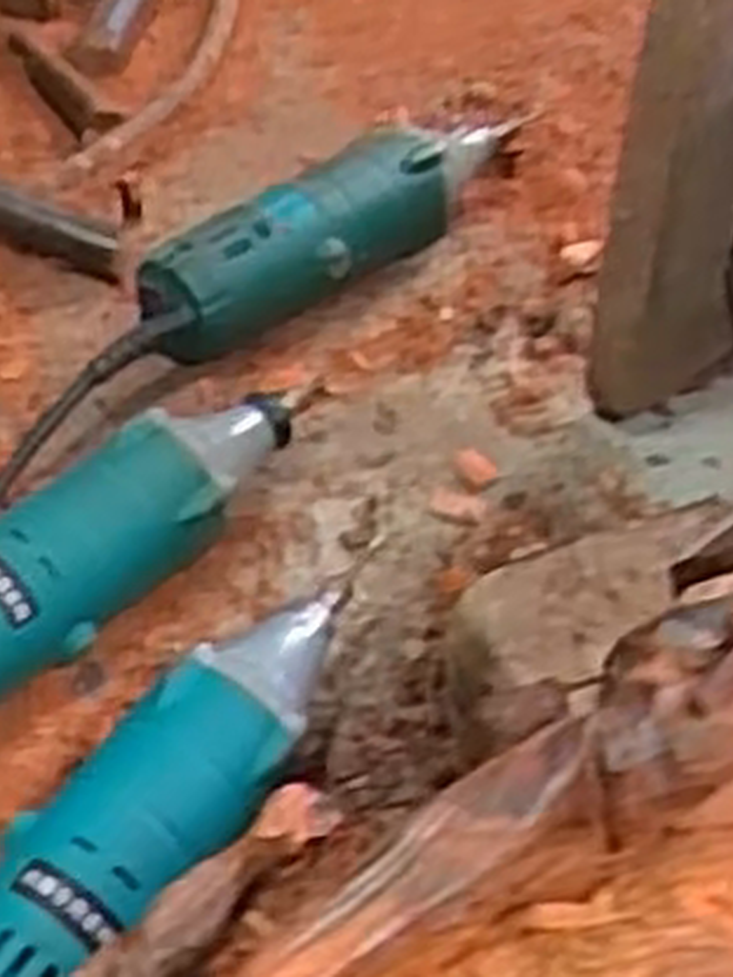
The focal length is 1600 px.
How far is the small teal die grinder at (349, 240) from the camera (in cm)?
69.8
